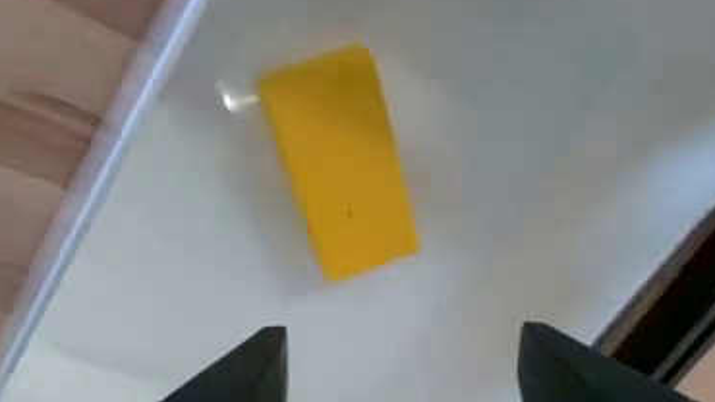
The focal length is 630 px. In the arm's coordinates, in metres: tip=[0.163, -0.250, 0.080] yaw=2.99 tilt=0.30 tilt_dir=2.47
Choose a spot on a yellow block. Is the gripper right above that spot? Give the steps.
Yellow block: pixel (335, 190)
Spot straight below the gripper: (316, 185)
Gap right in the picture ~ 0.005 m
Gap up in the picture ~ -0.002 m
Picture right, in the arm's axes = (cos(yaw), sin(yaw)) = (cos(2.99), sin(2.99)) = (-0.989, 0.151)
Picture up, in the arm's axes = (-sin(yaw), cos(yaw)) = (-0.151, -0.989)
Move = gap right * picture right + gap up * picture up = 0.005 * (-0.989, 0.151) + (-0.002) * (-0.151, -0.989) = (-0.005, 0.003) m
New position = tip + move = (0.163, -0.250) + (-0.005, 0.003) = (0.158, -0.247) m
Length of the move = sqrt((-0.005)**2 + 0.003**2) = 0.006 m
Lined up (within 0.02 m)? 0.006 < 0.02, so yes
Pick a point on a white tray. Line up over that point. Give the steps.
White tray: pixel (571, 126)
Spot straight below the gripper: (316, 185)
Gap right in the picture ~ 0.090 m
Gap up in the picture ~ 0.004 m
Picture right, in the arm's axes = (cos(yaw), sin(yaw)) = (cos(2.99), sin(2.99)) = (-0.989, 0.151)
Picture up, in the arm's axes = (-sin(yaw), cos(yaw)) = (-0.151, -0.989)
Move = gap right * picture right + gap up * picture up = 0.090 * (-0.989, 0.151) + 0.004 * (-0.151, -0.989) = (-0.090, 0.010) m
New position = tip + move = (0.163, -0.250) + (-0.090, 0.010) = (0.073, -0.240) m
Length of the move = sqrt((-0.090)**2 + 0.010**2) = 0.091 m
Lined up to begin with (within 0.02 m)? 0.091 >= 0.02, so no
